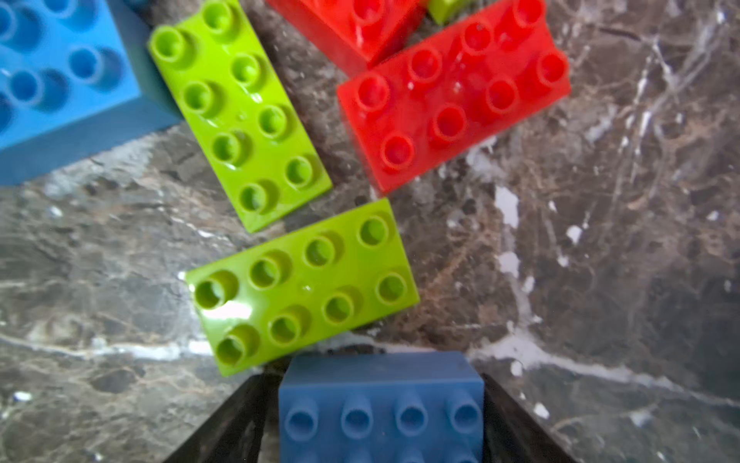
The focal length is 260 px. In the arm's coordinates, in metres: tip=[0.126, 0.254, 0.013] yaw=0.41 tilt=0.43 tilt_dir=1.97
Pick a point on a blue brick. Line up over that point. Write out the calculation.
Blue brick: pixel (380, 385)
Going straight down, the gripper lands at: (364, 387)
Error right in the image ~ 0.005 m
Error up in the image ~ 0.010 m
Image right, in the arm's axes = (cos(yaw), sin(yaw)) = (cos(0.41), sin(0.41)) = (0.917, 0.399)
Image up, in the arm's axes = (-sin(yaw), cos(yaw)) = (-0.399, 0.917)
Move = error right * image right + error up * image up = 0.005 * (0.917, 0.399) + 0.010 * (-0.399, 0.917) = (0.001, 0.011) m
Goal = tip + move = (0.126, 0.254) + (0.001, 0.011) = (0.127, 0.265) m
Distance to move = sqrt(0.001**2 + 0.011**2) = 0.011 m
Lined up already (within 0.02 m)? 0.011 < 0.02, so yes
